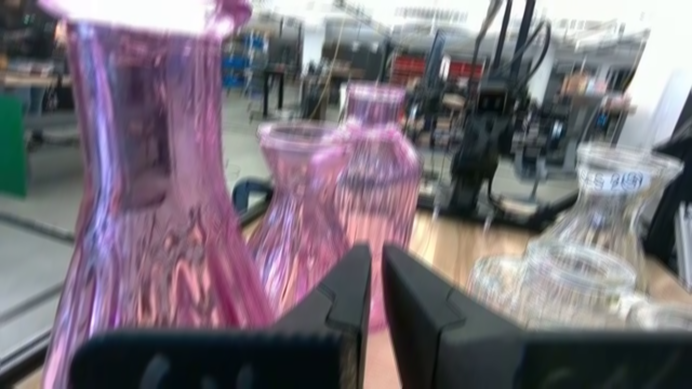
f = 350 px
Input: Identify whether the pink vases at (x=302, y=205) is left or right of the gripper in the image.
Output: Left, that's it.
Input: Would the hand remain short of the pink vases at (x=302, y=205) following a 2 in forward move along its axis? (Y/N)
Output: N
